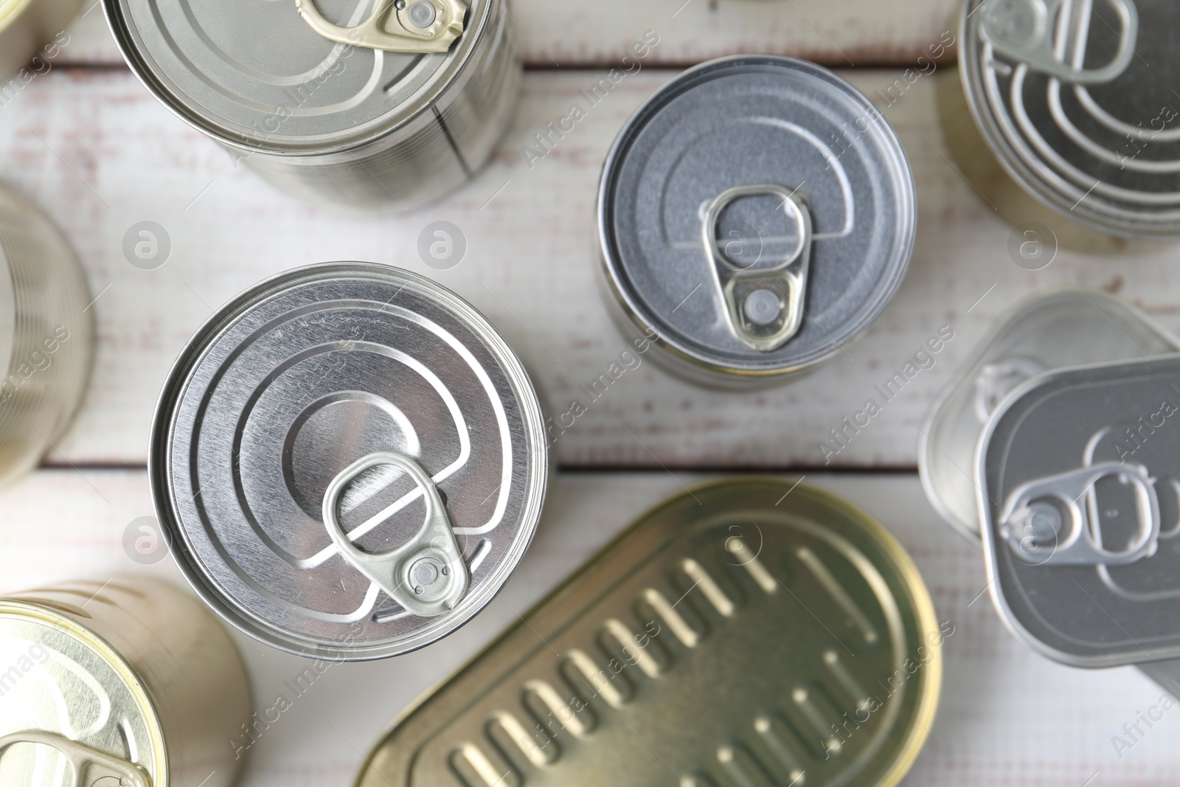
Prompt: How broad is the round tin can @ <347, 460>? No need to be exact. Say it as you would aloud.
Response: Eight centimetres.

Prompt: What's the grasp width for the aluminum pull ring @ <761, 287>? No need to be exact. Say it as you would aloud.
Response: Two centimetres.

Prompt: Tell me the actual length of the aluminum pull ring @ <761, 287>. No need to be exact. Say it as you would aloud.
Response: Three centimetres.

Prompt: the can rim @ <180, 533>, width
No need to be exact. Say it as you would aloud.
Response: Eight centimetres.

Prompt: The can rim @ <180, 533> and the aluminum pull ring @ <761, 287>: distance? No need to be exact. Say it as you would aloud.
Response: Twelve centimetres.

